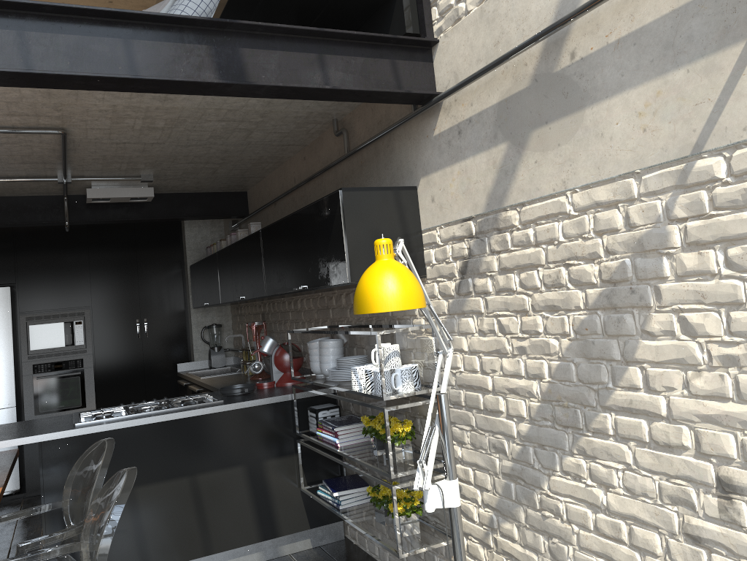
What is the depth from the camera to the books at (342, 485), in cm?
348.4
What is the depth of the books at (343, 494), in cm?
348.0
